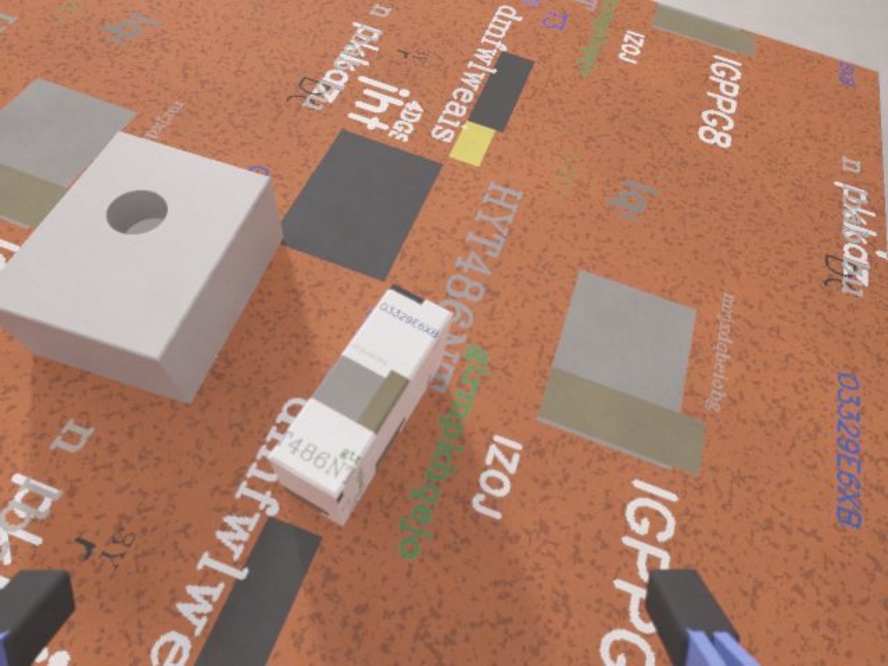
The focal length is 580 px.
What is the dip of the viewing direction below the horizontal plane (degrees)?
60

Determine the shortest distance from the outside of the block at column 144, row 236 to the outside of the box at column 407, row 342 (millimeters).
36

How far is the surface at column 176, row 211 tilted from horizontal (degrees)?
0

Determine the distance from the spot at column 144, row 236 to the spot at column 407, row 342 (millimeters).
75

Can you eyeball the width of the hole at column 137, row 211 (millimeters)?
15

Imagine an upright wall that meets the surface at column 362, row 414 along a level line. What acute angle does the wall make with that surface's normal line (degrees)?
0

